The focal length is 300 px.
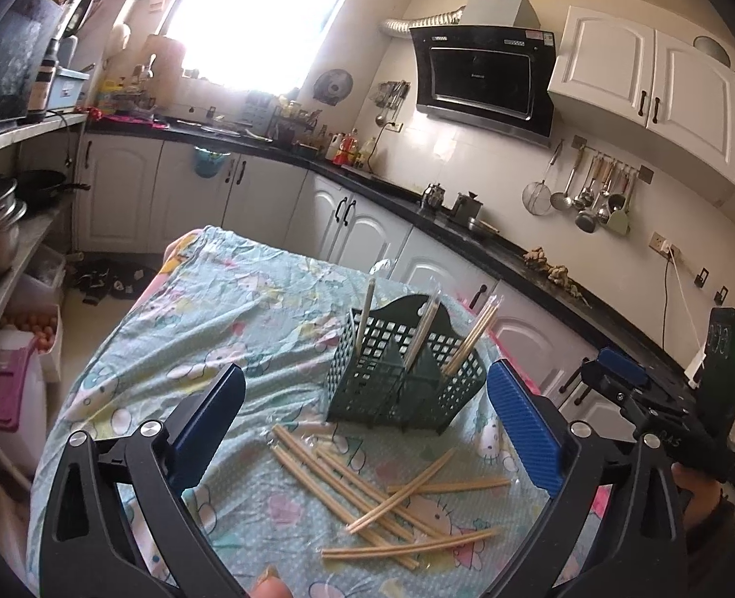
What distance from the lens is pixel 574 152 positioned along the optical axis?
1027mm

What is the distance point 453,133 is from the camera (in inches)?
59.29

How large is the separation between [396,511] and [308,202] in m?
1.537

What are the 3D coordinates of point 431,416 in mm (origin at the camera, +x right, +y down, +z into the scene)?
(84, 155, 367)

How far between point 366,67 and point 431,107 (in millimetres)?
816

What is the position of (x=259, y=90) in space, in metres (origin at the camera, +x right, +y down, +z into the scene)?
(-0.706, -1.362, 1.522)

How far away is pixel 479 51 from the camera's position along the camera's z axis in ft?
3.357

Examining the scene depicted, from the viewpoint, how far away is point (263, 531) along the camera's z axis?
7.43 inches

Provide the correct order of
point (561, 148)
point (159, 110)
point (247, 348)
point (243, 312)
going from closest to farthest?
point (247, 348), point (243, 312), point (561, 148), point (159, 110)

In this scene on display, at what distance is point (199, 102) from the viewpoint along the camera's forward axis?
4.409 ft

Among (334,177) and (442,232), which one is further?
(334,177)

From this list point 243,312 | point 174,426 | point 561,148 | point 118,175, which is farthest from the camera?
point 561,148

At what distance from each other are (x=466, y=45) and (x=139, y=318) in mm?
1704

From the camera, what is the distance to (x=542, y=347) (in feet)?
2.443

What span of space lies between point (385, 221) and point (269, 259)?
0.638 m

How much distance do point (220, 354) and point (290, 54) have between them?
2137 mm

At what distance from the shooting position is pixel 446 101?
4.585 feet

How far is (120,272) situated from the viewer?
108.2 centimetres

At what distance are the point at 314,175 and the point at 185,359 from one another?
4.642 ft

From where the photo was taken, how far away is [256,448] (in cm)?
26.1

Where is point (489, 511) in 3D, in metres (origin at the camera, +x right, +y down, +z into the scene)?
(0.150, 0.262, 0.277)

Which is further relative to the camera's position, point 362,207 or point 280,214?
point 280,214
